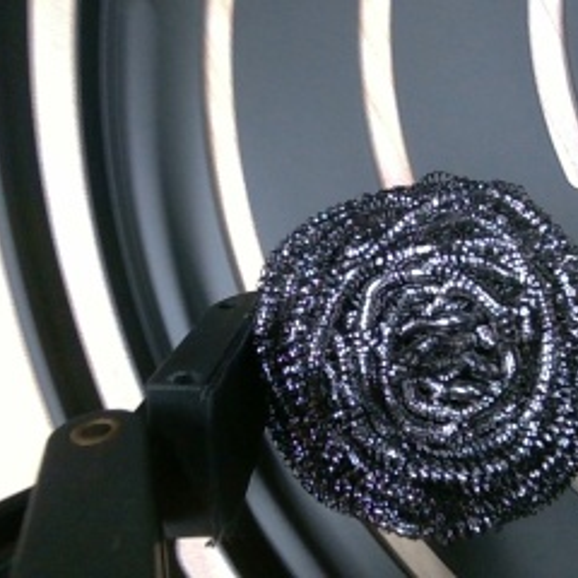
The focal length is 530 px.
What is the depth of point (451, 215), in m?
0.067
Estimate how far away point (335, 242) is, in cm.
7.0
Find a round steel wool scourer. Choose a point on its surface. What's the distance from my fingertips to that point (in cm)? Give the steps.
Where the fingertips would meet: pixel (409, 319), depth ≈ 11.2 cm
Round steel wool scourer: pixel (434, 343), depth ≈ 6.4 cm
Ahead = object depth − fingertip depth = 6.4 − 11.2 = -4.8 cm
Right of the fingertips ≈ -0.1 cm
Down from the fingertips ≈ 0.0 cm
Distance = √(ahead² + right² + down²) = √((-4.8)² + (-0.1)² + 0.0²) = 4.8 cm
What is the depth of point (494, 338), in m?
0.063
